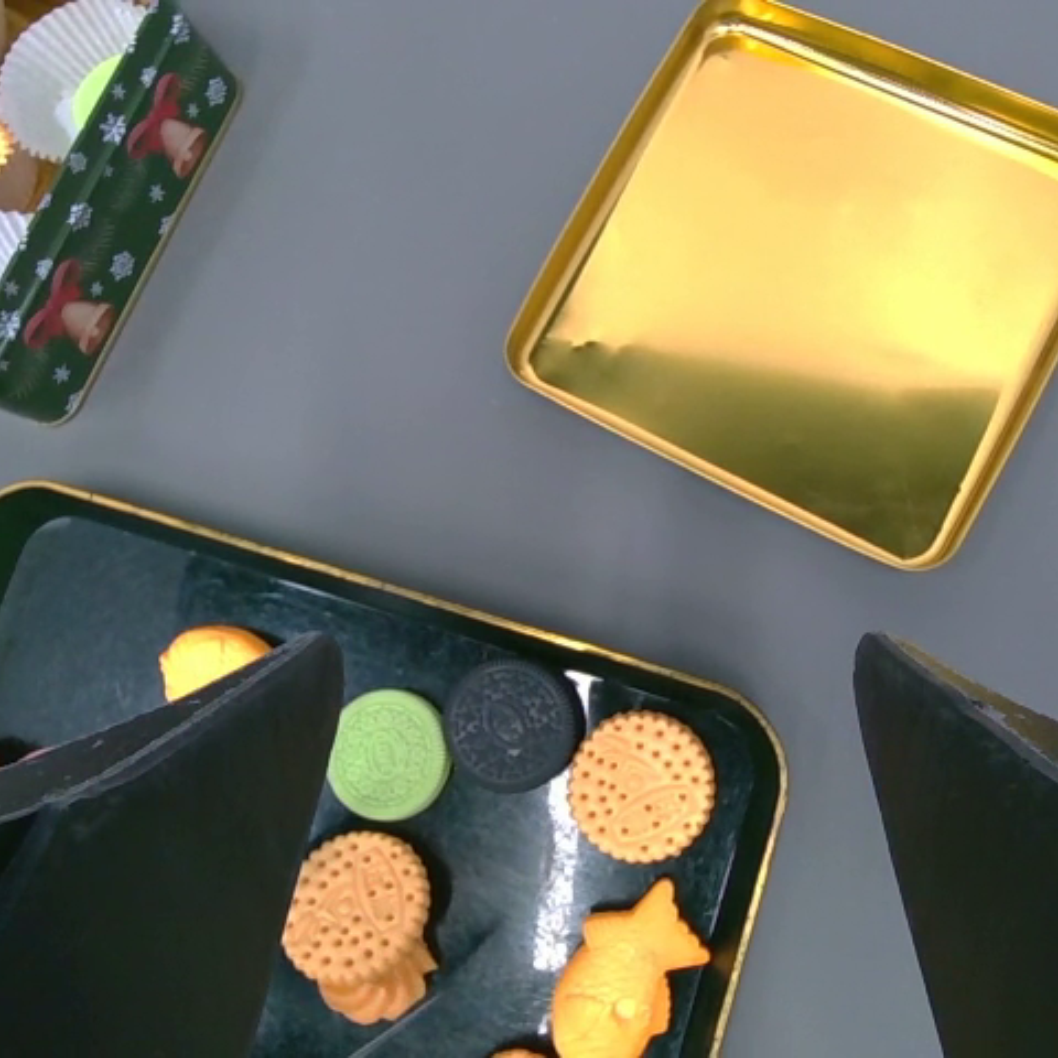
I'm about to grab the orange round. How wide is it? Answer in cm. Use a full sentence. The orange round is approximately 4.7 cm in width.
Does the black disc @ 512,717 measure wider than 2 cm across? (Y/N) Y
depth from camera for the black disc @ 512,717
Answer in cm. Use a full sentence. In this image, the depth of the black disc @ 512,717 is roughly 28.7 cm.
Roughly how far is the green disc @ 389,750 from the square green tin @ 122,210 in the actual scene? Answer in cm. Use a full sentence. The real-world distance between the green disc @ 389,750 and the square green tin is approximately 23.0 cm.
